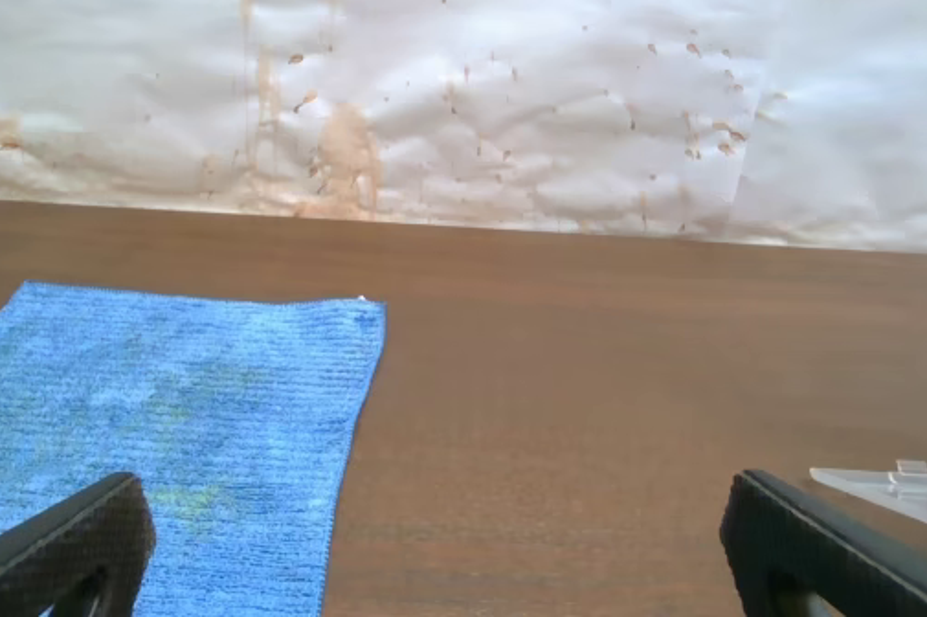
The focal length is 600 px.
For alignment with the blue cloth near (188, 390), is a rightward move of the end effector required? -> No.
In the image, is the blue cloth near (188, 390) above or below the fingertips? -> Above.
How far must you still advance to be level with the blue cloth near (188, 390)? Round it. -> Approx. 23 cm.
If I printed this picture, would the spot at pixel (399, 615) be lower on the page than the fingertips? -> Yes.
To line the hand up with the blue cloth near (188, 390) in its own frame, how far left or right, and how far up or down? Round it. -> 17 cm left / 15 cm down.
